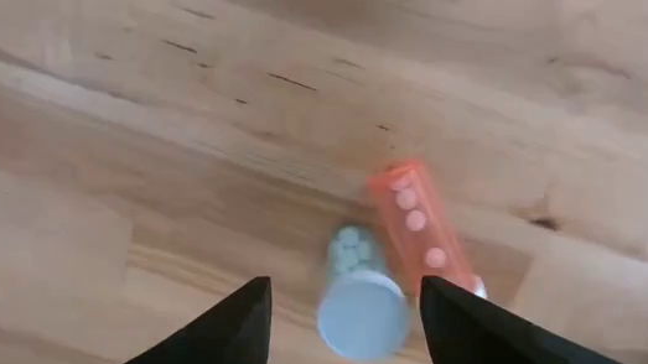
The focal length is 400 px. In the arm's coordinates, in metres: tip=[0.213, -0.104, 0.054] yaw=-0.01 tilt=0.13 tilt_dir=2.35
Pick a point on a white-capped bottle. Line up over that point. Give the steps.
White-capped bottle: pixel (361, 303)
Going straight down, the gripper lands at: (353, 290)
Gap right in the image ≈ 0.002 m
Gap up in the image ≈ -0.003 m
Image right, in the arm's axes = (cos(yaw), sin(yaw)) = (cos(-0.01), sin(-0.01)) = (1.000, -0.010)
Image up, in the arm's axes = (-sin(yaw), cos(yaw)) = (0.010, 1.000)
Move = gap right * image right + gap up * image up = 0.002 * (1.000, -0.010) + (-0.003) * (0.010, 1.000) = (0.002, -0.003) m
Target = tip + move = (0.213, -0.104) + (0.002, -0.003) = (0.215, -0.107) m
Distance to move = sqrt(0.002^2 + (-0.003)^2) = 0.004 m
Lined up to begin with (within 0.02 m)? 0.004 < 0.02, so yes
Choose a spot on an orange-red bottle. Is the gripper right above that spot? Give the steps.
Orange-red bottle: pixel (420, 224)
Going straight down, the gripper lands at: (353, 290)
Gap right in the image ≈ 0.028 m
Gap up in the image ≈ 0.001 m
Image right, in the arm's axes = (cos(yaw), sin(yaw)) = (cos(-0.01), sin(-0.01)) = (1.000, -0.010)
Image up, in the arm's axes = (-sin(yaw), cos(yaw)) = (0.010, 1.000)
Move = gap right * image right + gap up * image up = 0.028 * (1.000, -0.010) + 0.001 * (0.010, 1.000) = (0.028, 0.001) m
Target = tip + move = (0.213, -0.104) + (0.028, 0.001) = (0.241, -0.103) m
Distance to move = sqrt(0.028^2 + 0.001^2) = 0.028 m
Lined up (within 0.02 m)? 0.028 >= 0.02, so no
